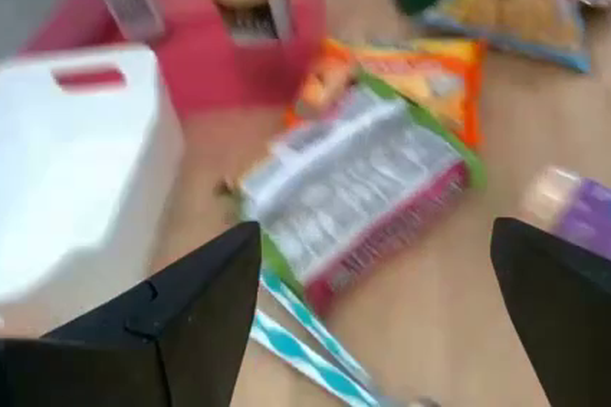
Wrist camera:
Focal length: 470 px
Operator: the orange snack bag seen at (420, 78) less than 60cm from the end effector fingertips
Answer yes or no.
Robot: Yes
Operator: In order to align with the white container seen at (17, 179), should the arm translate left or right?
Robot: left
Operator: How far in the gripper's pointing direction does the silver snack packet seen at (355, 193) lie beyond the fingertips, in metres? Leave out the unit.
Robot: 0.146
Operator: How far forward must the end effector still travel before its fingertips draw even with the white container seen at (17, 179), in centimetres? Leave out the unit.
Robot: 23.0
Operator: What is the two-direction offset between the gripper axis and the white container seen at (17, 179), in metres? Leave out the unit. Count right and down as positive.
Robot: (-0.251, 0.085)
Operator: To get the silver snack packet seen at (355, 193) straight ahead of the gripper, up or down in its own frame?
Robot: down
